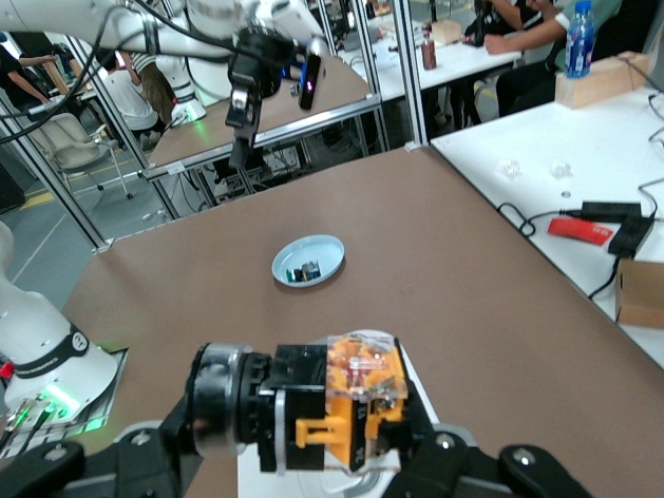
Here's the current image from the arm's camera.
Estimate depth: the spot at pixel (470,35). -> 2469 millimetres
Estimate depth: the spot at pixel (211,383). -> 122 millimetres
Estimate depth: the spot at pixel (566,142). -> 1182 millimetres
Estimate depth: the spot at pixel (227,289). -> 1024 millimetres
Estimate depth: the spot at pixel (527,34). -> 2091 millimetres
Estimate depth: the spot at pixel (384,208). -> 1139 millimetres
